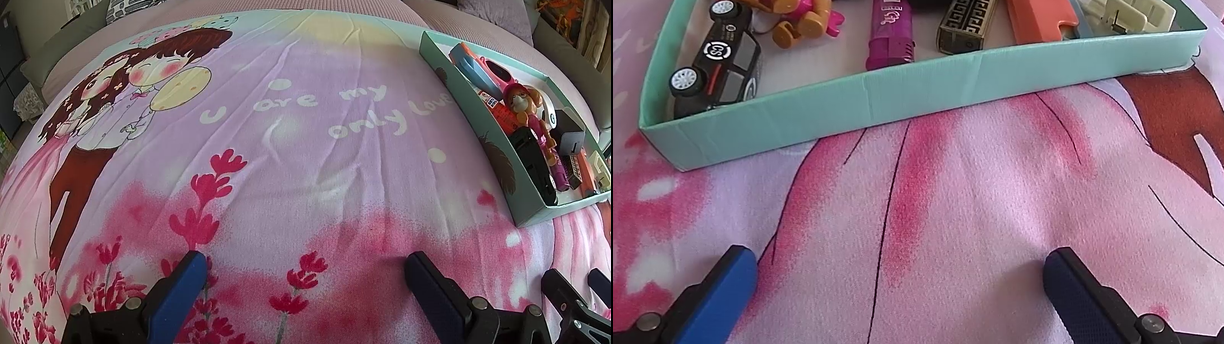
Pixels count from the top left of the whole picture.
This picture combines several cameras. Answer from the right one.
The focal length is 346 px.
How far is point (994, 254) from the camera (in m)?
0.10
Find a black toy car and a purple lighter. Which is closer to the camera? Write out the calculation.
Black toy car: at (717, 65), depth ≈ 11.5 cm
Purple lighter: at (887, 19), depth ≈ 15.0 cm
Depths: 11.5 < 15.0
Answer: black toy car
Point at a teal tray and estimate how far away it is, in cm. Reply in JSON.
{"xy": [930, 89], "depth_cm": 12.1}
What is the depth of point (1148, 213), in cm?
10.8
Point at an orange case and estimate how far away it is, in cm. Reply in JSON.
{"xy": [1035, 3], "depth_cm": 14.4}
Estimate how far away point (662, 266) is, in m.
0.10
